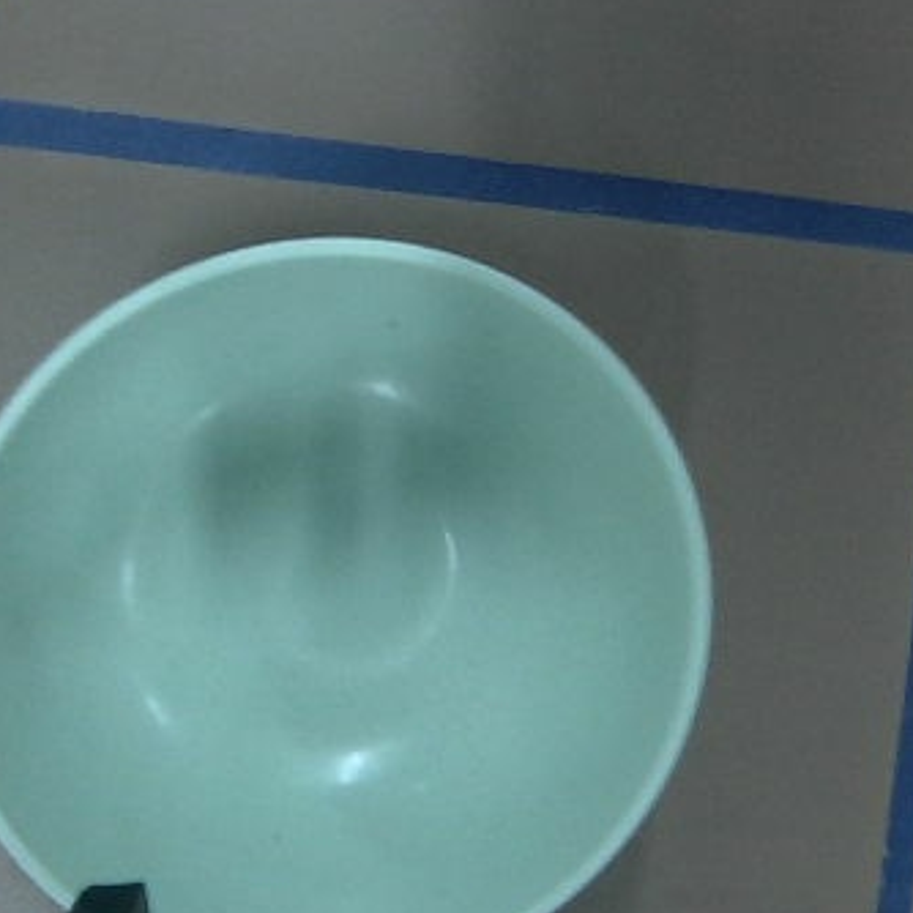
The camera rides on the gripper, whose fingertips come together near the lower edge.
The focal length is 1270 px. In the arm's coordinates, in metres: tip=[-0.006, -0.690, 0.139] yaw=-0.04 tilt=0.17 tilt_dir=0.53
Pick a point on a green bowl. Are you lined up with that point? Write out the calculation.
Green bowl: pixel (323, 597)
Spot straight below the gripper: (408, 688)
Gap right in the image ≈ -0.019 m
Gap up in the image ≈ 0.021 m
Image right, in the arm's axes = (cos(yaw), sin(yaw)) = (cos(-0.04), sin(-0.04)) = (0.999, -0.040)
Image up, in the arm's axes = (-sin(yaw), cos(yaw)) = (0.040, 0.999)
Move = gap right · image right + gap up · image up = -0.019 · (0.999, -0.040) + 0.021 · (0.040, 0.999) = (-0.018, 0.022) m
Target = tip + move = (-0.006, -0.690) + (-0.018, 0.022) = (-0.024, -0.668) m
Distance to move = √((-0.018)² + 0.022²) = 0.028 m
Lined up (within 0.02 m)? 0.028 ≥ 0.02, so no
